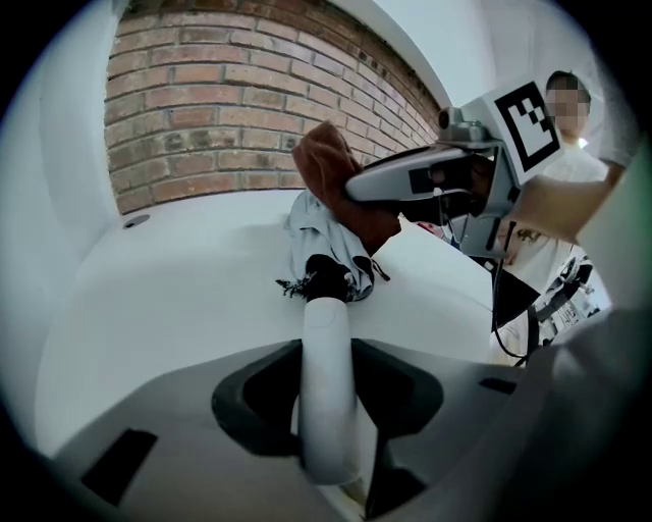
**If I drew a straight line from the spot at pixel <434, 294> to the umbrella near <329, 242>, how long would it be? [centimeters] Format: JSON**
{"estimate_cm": 17.6}

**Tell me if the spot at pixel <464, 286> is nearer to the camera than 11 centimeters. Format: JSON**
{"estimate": false}

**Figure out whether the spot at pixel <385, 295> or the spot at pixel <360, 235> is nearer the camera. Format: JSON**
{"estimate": "spot at pixel <360, 235>"}

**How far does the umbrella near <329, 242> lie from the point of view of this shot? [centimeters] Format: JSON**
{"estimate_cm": 13.3}

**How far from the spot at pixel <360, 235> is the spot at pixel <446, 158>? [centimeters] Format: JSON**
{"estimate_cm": 9.5}

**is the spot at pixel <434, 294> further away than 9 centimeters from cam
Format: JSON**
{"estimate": true}

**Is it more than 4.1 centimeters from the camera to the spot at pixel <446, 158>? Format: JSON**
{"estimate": true}

